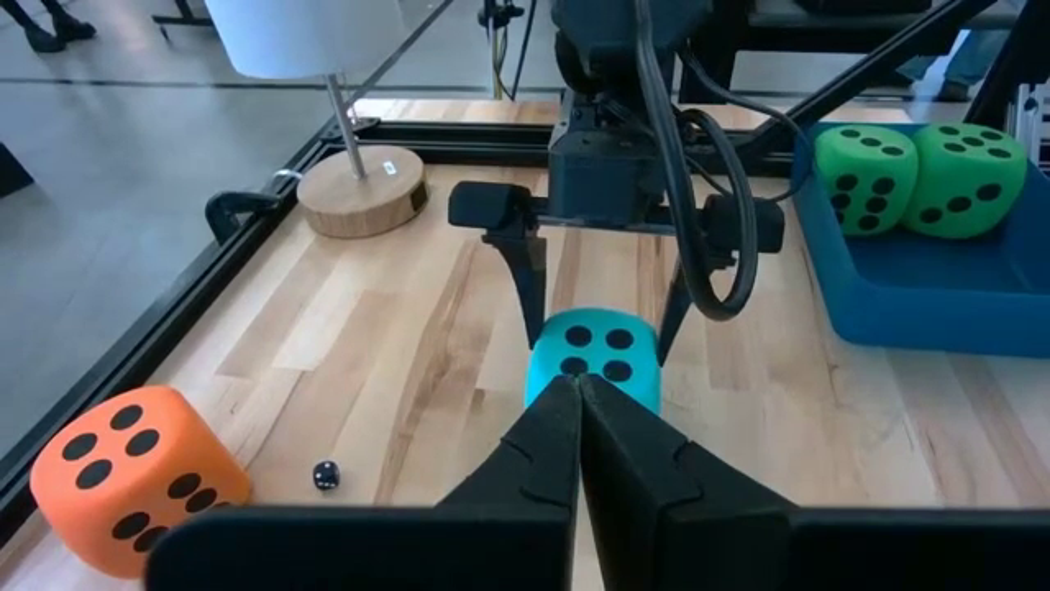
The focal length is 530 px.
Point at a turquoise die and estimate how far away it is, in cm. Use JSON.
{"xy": [596, 342], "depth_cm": 33.0}
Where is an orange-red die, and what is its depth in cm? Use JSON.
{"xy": [136, 468], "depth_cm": 28.3}
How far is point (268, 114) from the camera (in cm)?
291.7
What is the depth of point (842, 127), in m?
0.503
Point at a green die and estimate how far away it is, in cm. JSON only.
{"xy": [865, 153], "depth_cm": 46.4}
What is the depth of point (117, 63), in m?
3.597
